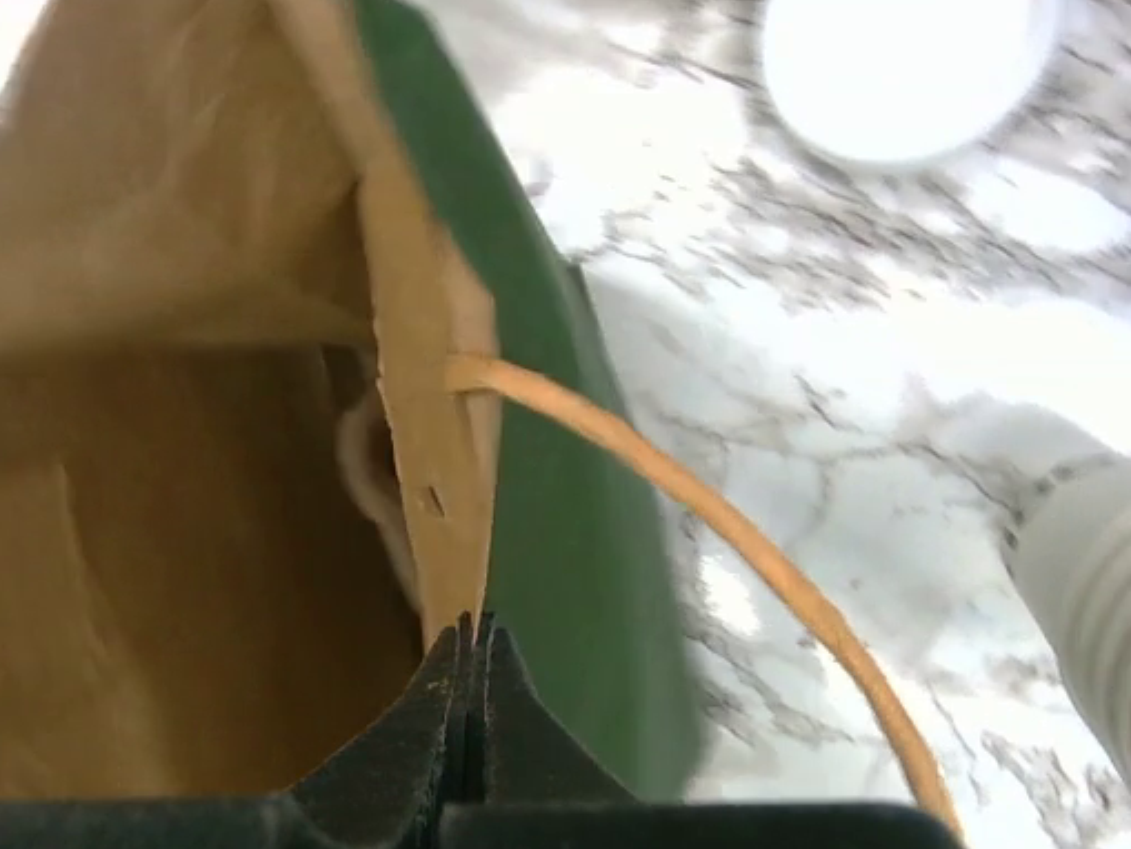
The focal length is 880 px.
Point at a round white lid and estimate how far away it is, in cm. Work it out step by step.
Position in the image: (898, 63)
Edge pixels: (763, 78), (1041, 78)
Apparent span = 1041 - 763 = 278 px
Physical span ≈ 9.3 cm
Depth = focal length · physical span / apparent span = 880 · 9.3 / 278 = 29.4 cm
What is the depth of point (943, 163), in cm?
31.3
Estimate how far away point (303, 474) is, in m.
0.27
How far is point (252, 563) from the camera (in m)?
0.24
